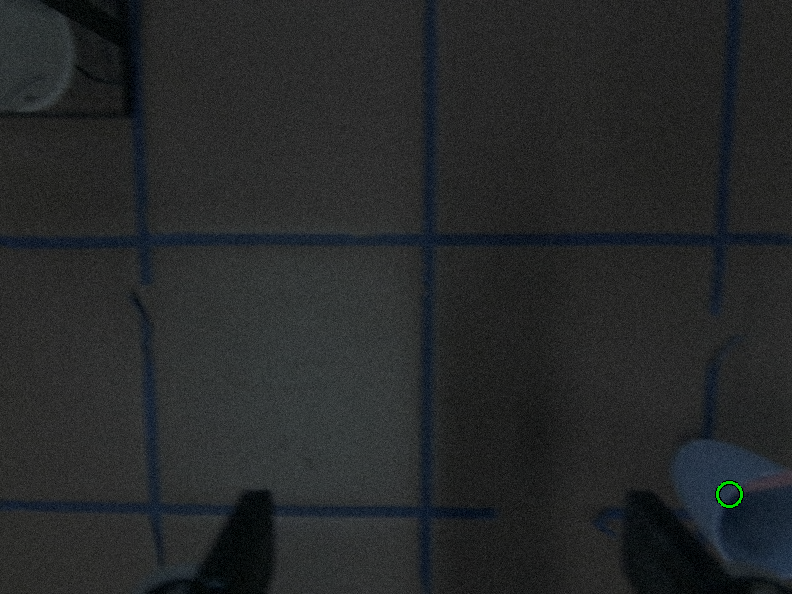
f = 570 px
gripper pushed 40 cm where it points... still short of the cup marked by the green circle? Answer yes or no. No.
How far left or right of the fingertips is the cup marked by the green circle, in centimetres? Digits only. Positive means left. -20.9
